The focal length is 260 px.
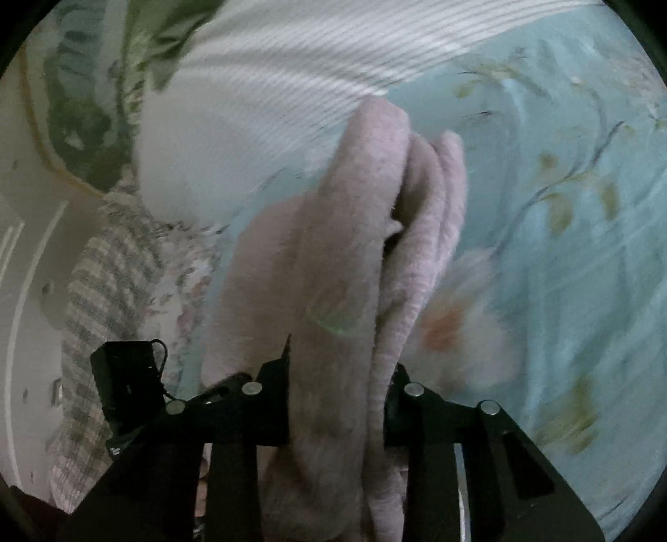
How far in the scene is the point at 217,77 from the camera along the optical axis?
0.837ft

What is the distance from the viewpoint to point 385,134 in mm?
100

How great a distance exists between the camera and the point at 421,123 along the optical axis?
195mm

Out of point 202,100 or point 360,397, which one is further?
point 202,100

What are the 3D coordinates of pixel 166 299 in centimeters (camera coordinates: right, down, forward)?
(-47.0, 8.0, 61.9)

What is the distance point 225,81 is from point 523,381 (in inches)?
16.78

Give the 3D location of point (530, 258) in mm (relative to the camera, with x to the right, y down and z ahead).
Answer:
(95, -7, 98)

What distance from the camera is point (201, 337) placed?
1.789ft

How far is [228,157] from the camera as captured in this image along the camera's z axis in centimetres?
40.3

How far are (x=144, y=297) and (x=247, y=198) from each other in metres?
0.488

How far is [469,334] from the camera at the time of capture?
0.117 meters

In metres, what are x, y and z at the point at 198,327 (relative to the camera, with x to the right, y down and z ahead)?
(-0.356, 0.148, 0.605)

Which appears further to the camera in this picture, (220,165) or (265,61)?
(220,165)

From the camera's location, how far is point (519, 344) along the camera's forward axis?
91 millimetres

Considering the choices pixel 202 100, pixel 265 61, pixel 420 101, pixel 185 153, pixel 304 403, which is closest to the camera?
pixel 304 403

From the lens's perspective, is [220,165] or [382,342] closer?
[382,342]

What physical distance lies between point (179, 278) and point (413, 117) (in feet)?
2.238

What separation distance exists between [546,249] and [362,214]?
0.298ft

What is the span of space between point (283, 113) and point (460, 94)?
0.242 m

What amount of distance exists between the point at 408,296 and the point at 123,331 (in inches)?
32.15

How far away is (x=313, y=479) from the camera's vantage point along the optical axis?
0.063 metres

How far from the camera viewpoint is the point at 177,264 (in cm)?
65.6

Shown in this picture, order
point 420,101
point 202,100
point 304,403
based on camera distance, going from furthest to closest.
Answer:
point 202,100
point 420,101
point 304,403
